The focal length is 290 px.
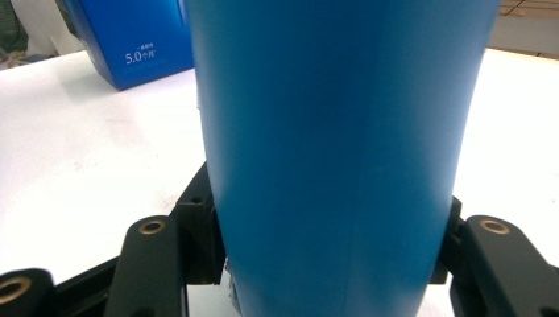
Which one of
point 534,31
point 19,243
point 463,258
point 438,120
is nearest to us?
point 438,120

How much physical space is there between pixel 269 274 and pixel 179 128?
24.9 centimetres

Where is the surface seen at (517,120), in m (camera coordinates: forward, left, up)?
(0.254, -0.213, 0.034)

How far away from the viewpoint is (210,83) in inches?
2.08

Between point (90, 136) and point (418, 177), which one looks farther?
point (90, 136)

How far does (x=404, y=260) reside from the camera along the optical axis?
62mm

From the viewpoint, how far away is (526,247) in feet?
0.202

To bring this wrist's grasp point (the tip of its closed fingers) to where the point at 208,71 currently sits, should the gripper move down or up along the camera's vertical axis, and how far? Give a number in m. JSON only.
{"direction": "up", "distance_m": 0.022}

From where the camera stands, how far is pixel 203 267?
0.258ft

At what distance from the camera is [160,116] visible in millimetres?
311

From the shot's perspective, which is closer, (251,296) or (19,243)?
(251,296)

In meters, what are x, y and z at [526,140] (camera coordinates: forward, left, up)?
(0.232, -0.201, 0.014)

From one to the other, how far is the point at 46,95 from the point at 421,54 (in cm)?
49.2

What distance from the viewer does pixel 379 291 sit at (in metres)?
0.063

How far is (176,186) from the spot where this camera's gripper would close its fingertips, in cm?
14.0

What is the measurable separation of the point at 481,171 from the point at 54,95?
1.632ft

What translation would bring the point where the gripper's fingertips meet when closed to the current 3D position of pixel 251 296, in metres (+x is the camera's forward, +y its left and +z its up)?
(-0.038, 0.016, -0.029)

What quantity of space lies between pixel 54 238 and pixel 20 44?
3986 mm

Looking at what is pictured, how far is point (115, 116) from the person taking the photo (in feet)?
1.056

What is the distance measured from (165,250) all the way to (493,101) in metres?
0.335

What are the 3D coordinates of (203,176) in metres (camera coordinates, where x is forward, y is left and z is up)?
(0.095, 0.025, -0.006)

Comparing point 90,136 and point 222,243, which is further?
point 90,136

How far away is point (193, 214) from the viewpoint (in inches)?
2.97

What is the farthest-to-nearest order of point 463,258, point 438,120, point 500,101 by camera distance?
point 500,101 → point 463,258 → point 438,120

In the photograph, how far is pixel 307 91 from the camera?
43 millimetres

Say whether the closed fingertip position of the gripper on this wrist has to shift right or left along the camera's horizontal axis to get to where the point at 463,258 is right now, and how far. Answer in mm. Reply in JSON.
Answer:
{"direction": "right", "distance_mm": 36}
